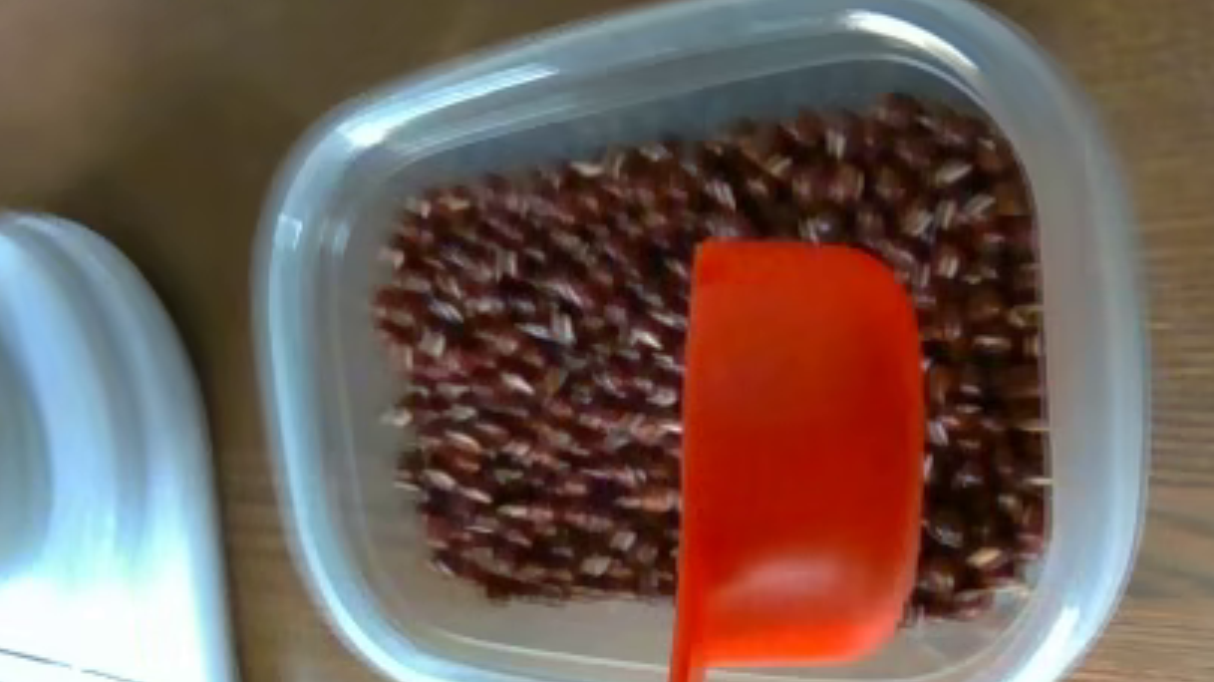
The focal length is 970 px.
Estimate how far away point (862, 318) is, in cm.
10.8
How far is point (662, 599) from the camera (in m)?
0.192
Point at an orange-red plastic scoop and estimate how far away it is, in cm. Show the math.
Position in the image: (805, 348)
Endpoints: (684, 497), (920, 511)
Apparent span = √((920 - 684)² + (511 - 497)²) = 236 px
Physical span ≈ 2.6 cm
Depth = focal length · physical span / apparent span = 970 · 2.6 / 236 = 10.7 cm
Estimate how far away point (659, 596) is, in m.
0.192
